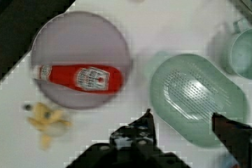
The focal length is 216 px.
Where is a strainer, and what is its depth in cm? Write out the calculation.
Pixel: (196, 98)
Edge pixels: (172, 126), (220, 71)
Apparent size = √((220 - 172)² + (126 - 71)²) = 73 px
Real size ≈ 17.6 cm
Distance from the camera = focal length · real size / apparent size = 216 · 17.6 / 73 = 52.1 cm
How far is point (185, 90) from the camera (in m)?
0.53
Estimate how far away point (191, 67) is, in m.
0.52
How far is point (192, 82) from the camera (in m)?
0.53
